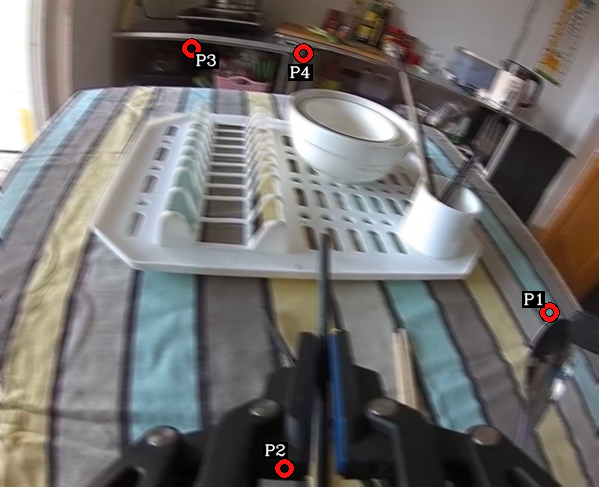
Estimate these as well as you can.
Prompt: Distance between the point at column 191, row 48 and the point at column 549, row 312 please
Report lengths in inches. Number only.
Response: 57

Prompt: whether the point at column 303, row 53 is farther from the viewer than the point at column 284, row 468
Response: Yes.

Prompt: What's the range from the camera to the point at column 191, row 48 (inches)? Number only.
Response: 46

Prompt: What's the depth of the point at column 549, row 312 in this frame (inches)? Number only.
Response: 12

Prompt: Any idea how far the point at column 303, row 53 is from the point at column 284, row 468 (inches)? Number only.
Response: 51

